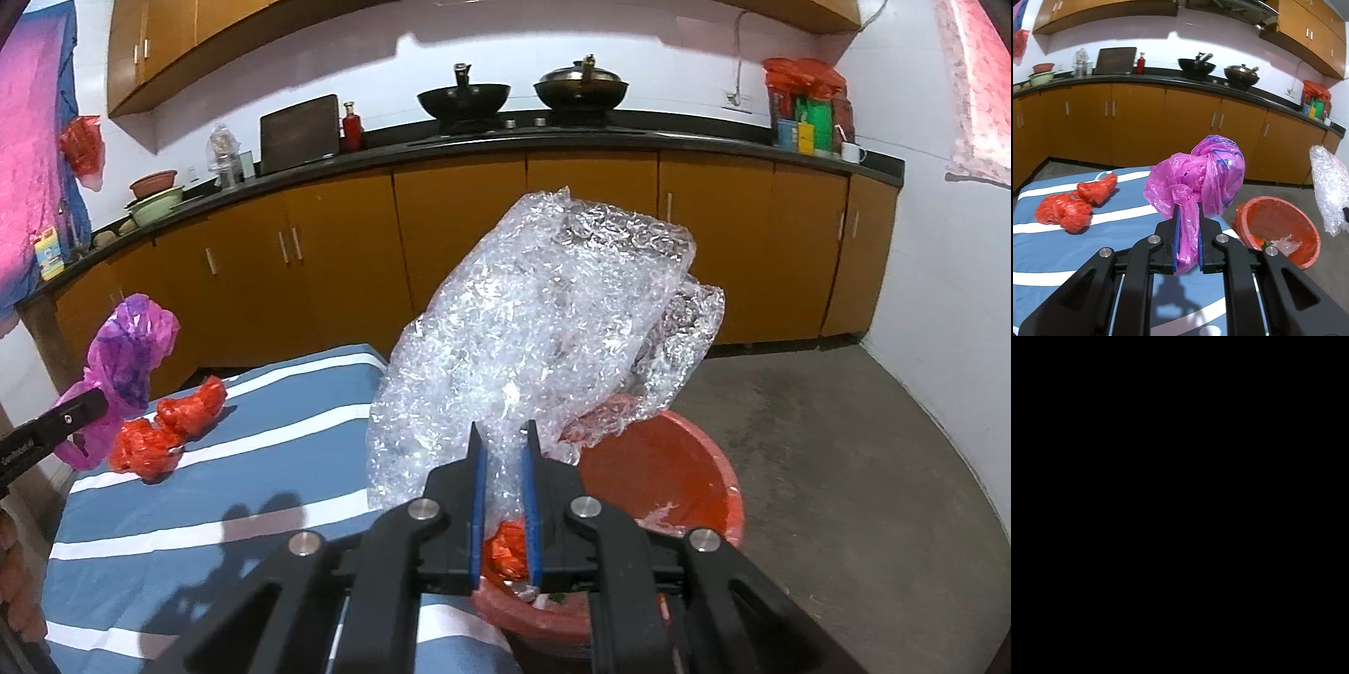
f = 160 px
- farther of the crumpled red plastic bag at <1075, 204> and the knotted pink plastic bag at <1197, 176>: The crumpled red plastic bag
- pixel <1142, 200> range from camera: 38 cm
- true distance the knotted pink plastic bag at <1197, 176> to the crumpled red plastic bag at <1075, 204>: 28 cm
- pixel <1075, 236> depth estimate: 26 cm
- pixel <1168, 243> depth estimate: 7 cm
- pixel <1198, 176> depth (from camera): 12 cm
